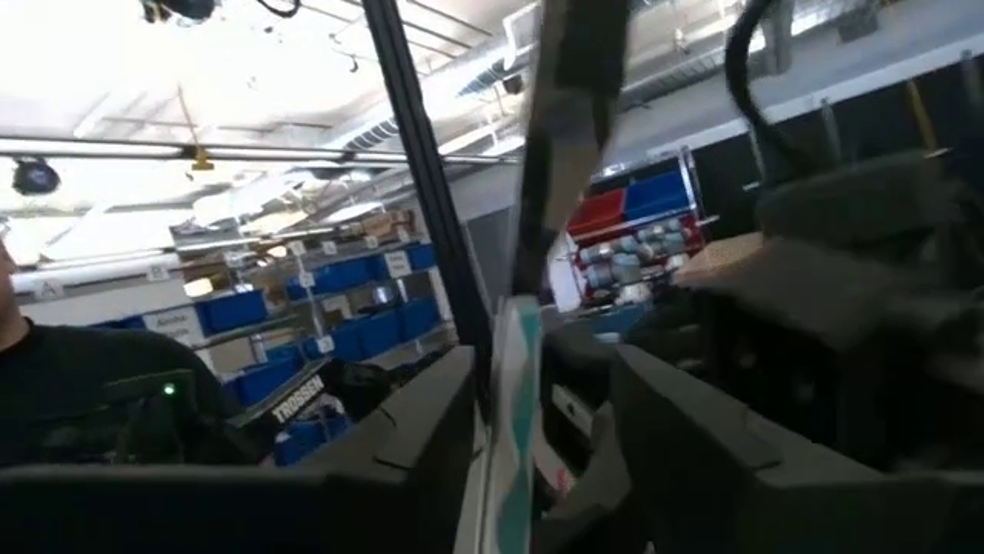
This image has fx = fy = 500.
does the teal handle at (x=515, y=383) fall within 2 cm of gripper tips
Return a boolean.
True

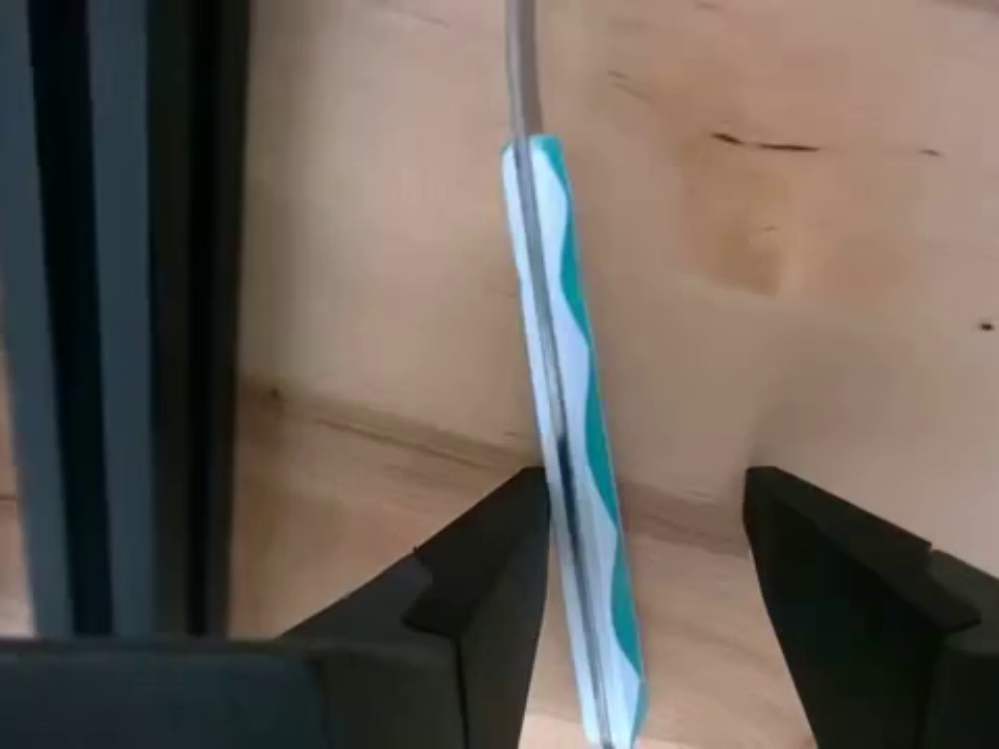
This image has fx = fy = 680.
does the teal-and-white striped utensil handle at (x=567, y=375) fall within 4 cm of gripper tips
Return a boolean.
True

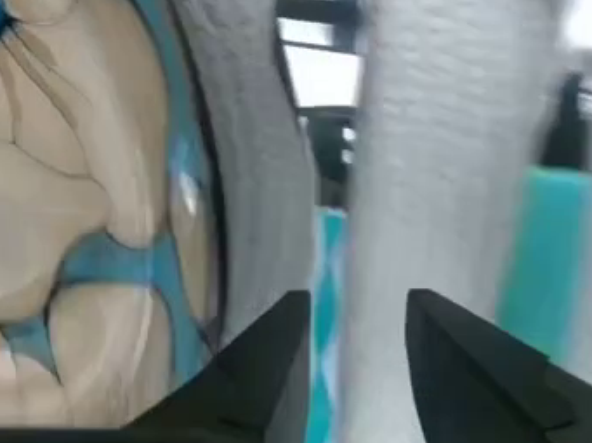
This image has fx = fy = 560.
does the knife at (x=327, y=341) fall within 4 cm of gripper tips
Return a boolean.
True

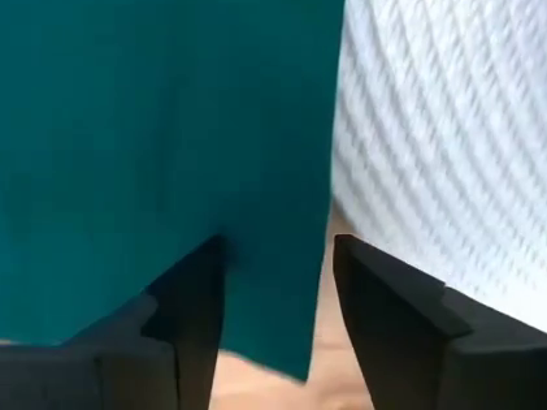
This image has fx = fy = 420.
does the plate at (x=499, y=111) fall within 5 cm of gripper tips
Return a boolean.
False

